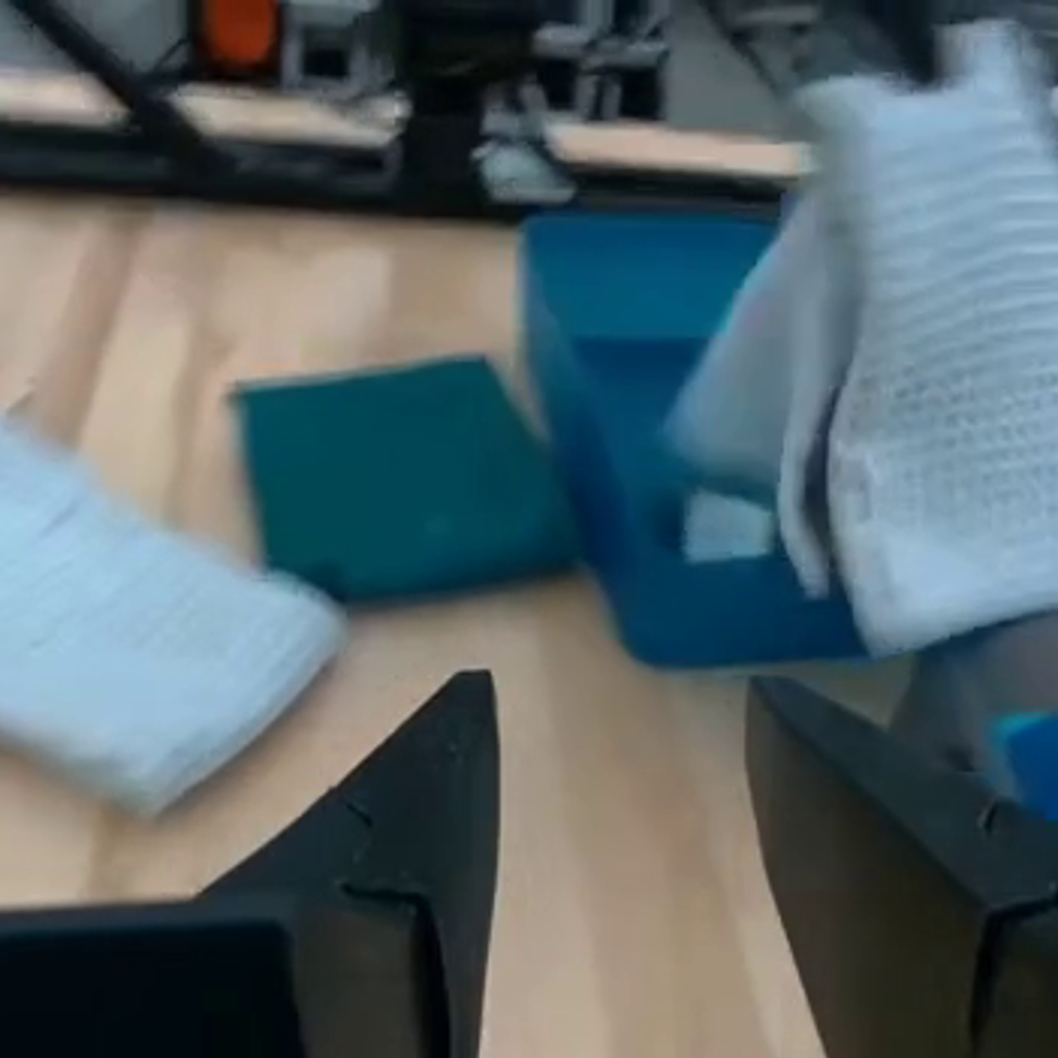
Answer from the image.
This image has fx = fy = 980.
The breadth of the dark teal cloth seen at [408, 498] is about 12.0 centimeters.
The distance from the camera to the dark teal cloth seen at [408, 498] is 39.7 centimeters.
